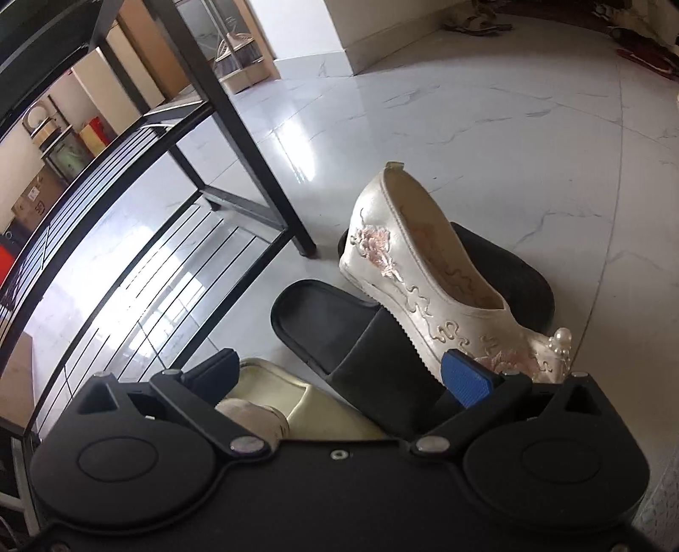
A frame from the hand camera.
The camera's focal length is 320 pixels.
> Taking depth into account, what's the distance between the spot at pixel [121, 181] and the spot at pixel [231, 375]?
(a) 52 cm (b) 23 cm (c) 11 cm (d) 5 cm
b
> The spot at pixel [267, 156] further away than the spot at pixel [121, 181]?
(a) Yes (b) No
a
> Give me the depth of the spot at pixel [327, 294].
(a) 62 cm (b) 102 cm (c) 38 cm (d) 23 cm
c
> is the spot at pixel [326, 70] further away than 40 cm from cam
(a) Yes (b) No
a
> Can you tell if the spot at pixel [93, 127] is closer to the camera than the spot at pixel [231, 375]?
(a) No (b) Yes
a
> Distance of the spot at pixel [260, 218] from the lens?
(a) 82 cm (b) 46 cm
b
